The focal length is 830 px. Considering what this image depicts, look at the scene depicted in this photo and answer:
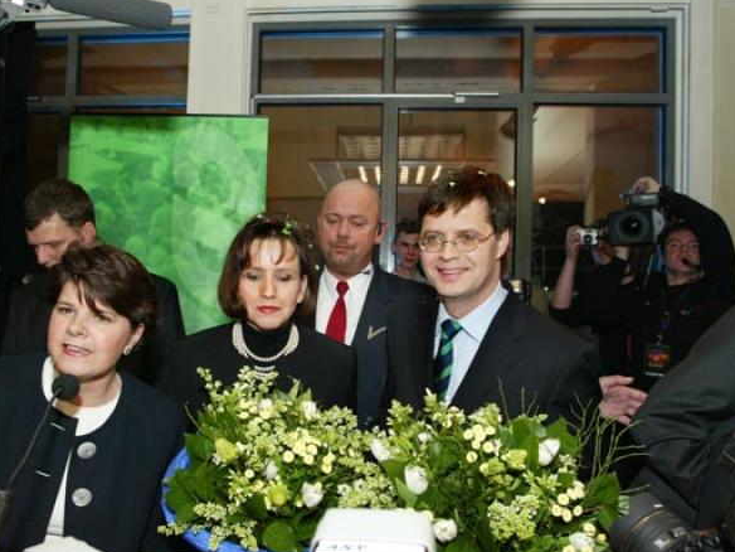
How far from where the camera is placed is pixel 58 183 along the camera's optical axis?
3025mm

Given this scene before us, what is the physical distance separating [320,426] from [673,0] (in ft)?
15.9

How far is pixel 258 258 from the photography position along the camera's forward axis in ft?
7.84

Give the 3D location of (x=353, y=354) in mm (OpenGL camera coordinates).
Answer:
(-44, -237, -2497)

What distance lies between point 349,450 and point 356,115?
179 inches

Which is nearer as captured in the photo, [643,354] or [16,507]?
[16,507]

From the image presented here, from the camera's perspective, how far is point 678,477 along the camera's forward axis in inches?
79.3

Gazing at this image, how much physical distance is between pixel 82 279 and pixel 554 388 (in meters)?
1.13

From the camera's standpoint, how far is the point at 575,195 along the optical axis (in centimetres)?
564

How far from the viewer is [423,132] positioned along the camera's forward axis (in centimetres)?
573

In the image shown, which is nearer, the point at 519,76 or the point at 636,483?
the point at 636,483

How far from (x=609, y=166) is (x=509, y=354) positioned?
3.94m

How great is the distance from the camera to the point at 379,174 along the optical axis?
5.67 m

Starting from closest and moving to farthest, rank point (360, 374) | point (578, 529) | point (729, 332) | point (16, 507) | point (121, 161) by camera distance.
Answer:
point (578, 529), point (16, 507), point (729, 332), point (360, 374), point (121, 161)

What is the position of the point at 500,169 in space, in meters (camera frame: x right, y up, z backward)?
(0.90, 0.73, -5.73)

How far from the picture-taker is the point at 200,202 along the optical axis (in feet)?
15.3

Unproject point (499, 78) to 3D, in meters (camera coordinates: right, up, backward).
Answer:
(0.88, 1.33, -5.67)

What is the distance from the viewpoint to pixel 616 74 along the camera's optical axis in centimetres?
563

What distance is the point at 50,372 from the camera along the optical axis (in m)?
1.93

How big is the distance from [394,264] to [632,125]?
5.99 feet

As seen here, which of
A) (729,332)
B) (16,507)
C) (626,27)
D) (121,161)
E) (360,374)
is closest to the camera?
(16,507)

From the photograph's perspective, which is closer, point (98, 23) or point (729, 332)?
point (729, 332)

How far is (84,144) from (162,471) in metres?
3.27
